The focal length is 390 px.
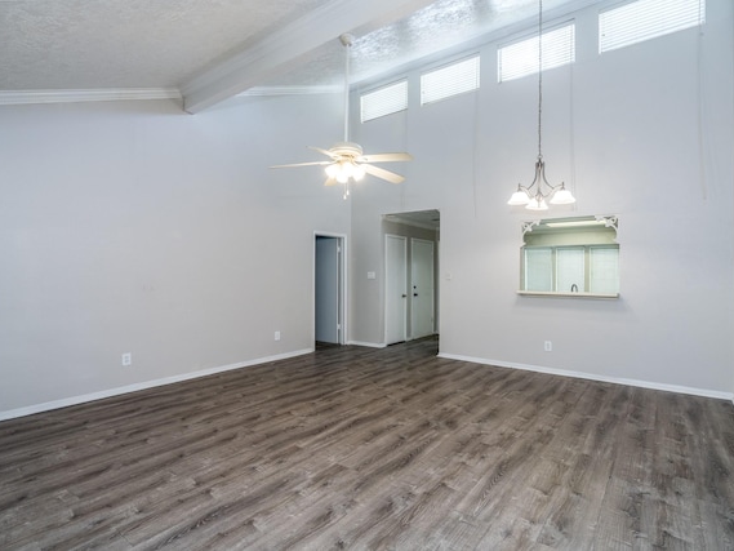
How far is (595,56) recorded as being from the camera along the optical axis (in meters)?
4.56

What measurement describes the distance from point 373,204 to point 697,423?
499 centimetres

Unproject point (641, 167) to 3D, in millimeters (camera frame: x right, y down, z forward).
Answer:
(3052, -1202, 4270)

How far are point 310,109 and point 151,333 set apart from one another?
157 inches

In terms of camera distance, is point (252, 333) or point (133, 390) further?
point (252, 333)

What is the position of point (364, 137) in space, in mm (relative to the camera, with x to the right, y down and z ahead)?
(-39, -2345, 6676)

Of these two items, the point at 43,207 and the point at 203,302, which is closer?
the point at 43,207

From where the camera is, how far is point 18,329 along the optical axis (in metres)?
3.60

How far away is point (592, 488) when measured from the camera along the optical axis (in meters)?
2.28

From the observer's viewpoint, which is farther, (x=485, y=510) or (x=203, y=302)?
(x=203, y=302)

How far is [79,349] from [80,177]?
1.69m

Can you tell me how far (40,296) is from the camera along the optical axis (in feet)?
12.1

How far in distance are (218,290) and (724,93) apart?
597 centimetres

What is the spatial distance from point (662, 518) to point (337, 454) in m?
1.90

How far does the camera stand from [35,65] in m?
3.08

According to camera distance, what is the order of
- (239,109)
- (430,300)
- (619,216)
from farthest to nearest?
(430,300)
(239,109)
(619,216)

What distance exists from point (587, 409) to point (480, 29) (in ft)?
15.8

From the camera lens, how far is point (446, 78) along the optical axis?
5762mm

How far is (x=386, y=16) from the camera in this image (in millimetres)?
2894

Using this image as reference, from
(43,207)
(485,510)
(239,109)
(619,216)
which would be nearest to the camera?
(485,510)

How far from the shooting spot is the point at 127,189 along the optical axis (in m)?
4.26

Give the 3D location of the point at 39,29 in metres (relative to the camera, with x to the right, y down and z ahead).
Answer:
(-2.15, -1.62, 2.64)

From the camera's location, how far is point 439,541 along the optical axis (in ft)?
6.09
